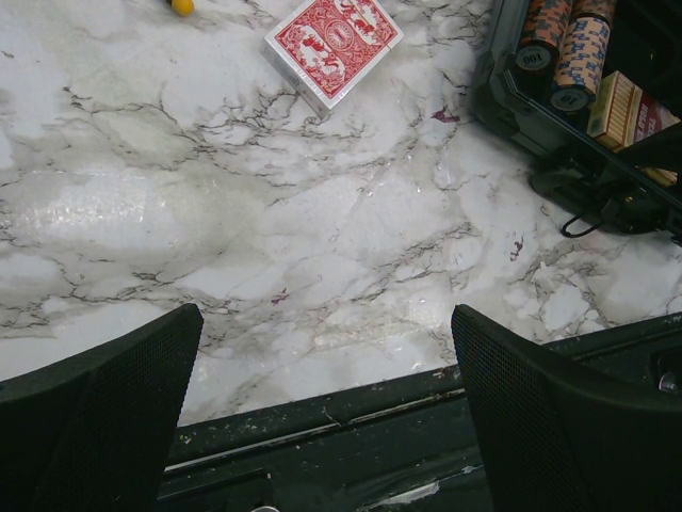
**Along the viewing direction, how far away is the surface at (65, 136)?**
25.2 cm

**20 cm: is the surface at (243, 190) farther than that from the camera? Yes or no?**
yes

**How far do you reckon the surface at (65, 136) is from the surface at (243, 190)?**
11.0 cm

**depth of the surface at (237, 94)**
28.9 cm

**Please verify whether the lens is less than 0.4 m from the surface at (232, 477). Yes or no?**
yes

